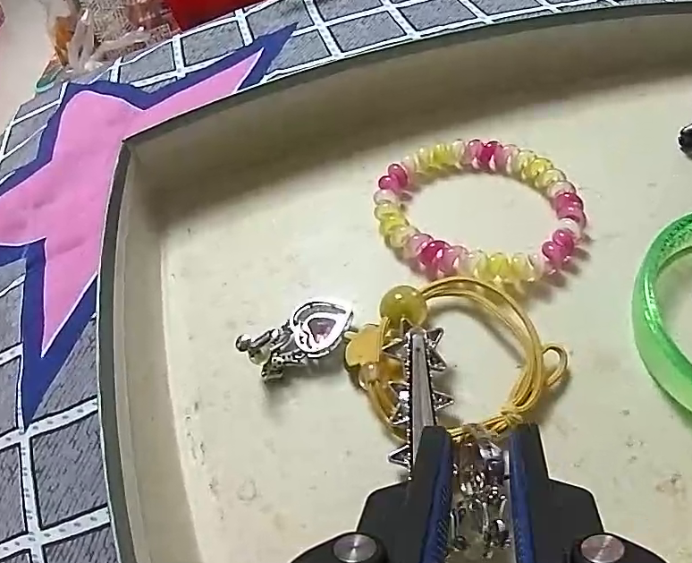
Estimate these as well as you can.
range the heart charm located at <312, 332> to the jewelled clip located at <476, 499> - 70 millimetres.
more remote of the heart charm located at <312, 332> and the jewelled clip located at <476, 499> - The heart charm.
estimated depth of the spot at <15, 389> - 189 millimetres.
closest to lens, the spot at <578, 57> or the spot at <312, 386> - The spot at <312, 386>.
